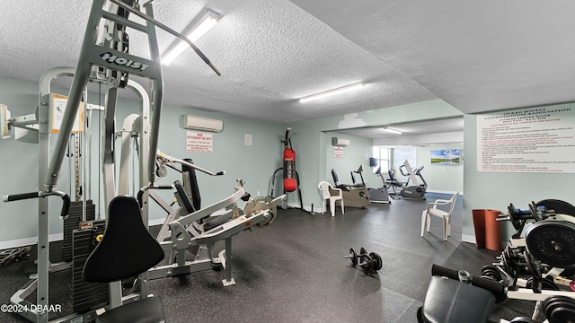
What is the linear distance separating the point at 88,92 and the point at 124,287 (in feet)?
11.1

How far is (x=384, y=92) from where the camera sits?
358 cm

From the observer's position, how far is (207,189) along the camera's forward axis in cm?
504

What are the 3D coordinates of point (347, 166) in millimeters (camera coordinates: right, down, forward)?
(2097, 173, 7988)

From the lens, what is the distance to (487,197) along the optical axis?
3480 millimetres

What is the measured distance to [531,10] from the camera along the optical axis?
4.13 feet

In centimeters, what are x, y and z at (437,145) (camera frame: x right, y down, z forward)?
(664, -69, 1005)

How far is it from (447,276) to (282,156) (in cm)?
501

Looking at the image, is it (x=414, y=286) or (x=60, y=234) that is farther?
(x=60, y=234)

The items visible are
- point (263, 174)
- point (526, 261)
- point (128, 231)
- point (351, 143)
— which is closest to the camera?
point (128, 231)

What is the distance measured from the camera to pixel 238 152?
5578 millimetres

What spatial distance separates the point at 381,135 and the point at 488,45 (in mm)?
7380

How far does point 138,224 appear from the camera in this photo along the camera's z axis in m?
1.14

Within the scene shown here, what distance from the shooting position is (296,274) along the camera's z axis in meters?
2.48

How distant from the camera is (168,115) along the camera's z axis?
4551 mm

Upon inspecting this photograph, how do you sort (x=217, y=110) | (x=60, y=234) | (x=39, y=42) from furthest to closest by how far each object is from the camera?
(x=217, y=110) → (x=60, y=234) → (x=39, y=42)

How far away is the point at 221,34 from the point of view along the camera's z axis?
2045mm

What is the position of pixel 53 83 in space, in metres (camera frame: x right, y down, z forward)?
(-3.50, -1.16, 3.41)

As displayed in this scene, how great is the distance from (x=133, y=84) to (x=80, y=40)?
1.12 m

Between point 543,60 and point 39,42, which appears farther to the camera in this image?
point 39,42

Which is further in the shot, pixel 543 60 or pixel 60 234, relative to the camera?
pixel 60 234

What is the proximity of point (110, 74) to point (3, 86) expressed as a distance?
3563 millimetres

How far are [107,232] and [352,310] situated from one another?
1.84 meters
